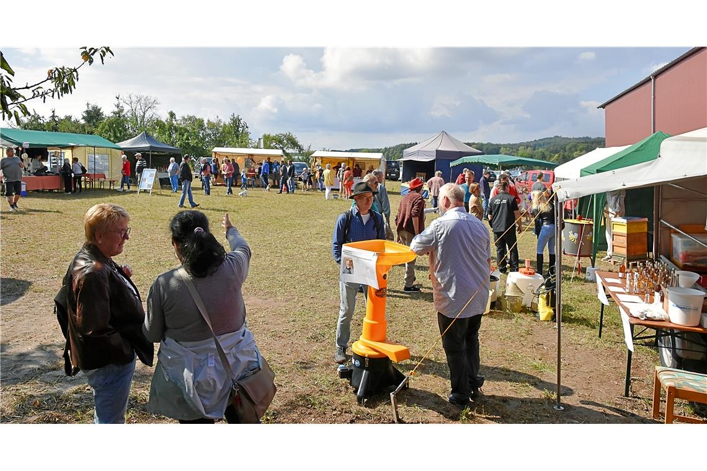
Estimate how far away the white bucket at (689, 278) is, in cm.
430.1
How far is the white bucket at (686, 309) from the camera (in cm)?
393.0
